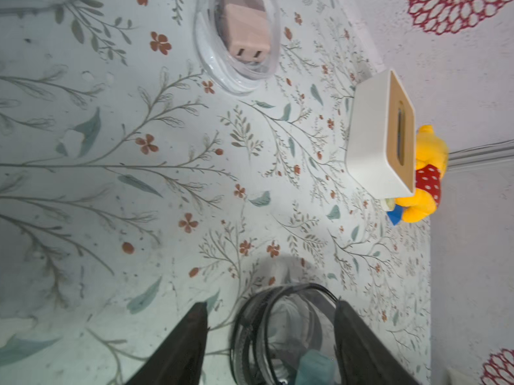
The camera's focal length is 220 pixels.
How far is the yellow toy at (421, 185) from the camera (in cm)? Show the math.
True size: about 18.3 cm
Edge pixels: (409, 222), (438, 138)
Apparent size = sqrt((438 - 409)^2 + (222 - 138)^2) = 89 px
Distance = focal length * true size / apparent size = 220 * 18.3 / 89 = 45.2 cm
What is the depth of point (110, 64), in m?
0.143
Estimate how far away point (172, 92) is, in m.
0.168
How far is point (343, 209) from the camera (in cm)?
30.7
